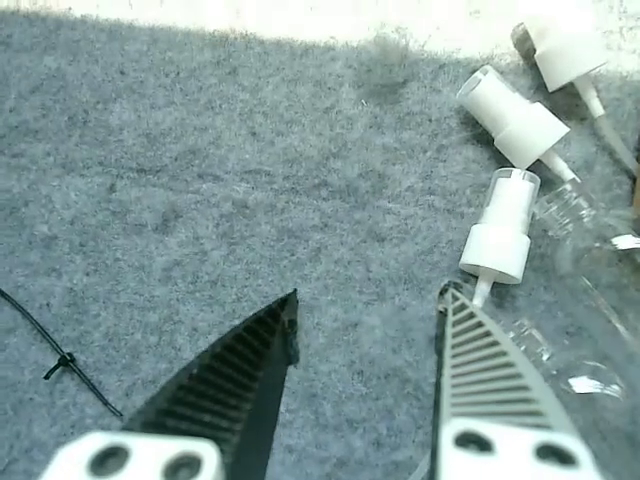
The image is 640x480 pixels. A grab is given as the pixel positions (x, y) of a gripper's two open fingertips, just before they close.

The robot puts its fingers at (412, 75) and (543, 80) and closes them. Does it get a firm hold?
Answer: No

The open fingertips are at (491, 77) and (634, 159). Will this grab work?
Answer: No

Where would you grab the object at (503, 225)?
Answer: [[406, 206], [595, 196]]

